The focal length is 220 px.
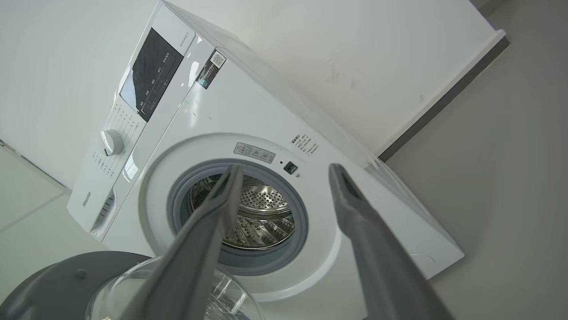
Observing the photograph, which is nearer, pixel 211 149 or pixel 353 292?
pixel 211 149

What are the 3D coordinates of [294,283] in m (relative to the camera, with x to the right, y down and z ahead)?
(0.037, 0.341, 0.591)

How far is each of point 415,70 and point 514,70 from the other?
32.2cm

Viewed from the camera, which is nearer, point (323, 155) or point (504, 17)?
point (323, 155)

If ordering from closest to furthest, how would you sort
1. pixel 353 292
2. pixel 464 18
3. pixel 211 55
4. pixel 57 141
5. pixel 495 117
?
pixel 211 55
pixel 353 292
pixel 495 117
pixel 464 18
pixel 57 141

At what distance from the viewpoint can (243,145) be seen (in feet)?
1.474

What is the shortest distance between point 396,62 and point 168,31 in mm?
846

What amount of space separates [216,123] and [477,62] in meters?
1.042

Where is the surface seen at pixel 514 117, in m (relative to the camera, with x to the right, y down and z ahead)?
(0.709, -0.124, 0.632)

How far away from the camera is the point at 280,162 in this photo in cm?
45.8

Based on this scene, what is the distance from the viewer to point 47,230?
0.962m

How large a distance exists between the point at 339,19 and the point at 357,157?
0.644m

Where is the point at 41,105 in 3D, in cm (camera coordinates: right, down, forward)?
(-123.3, -27.3, 107.4)

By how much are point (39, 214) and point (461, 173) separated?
176.8 cm

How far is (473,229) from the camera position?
0.545 m

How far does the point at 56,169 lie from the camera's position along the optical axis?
3.969 ft

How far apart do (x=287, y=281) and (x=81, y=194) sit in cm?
57.2

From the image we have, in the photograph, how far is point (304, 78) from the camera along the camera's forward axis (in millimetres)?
929

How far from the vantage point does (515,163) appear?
55.1 cm

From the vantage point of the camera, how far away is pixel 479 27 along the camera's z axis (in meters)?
0.800

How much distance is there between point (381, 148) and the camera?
100.9 centimetres

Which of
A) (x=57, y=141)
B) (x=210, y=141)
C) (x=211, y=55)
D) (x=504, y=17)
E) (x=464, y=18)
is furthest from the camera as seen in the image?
(x=57, y=141)

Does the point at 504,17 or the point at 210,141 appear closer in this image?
the point at 210,141
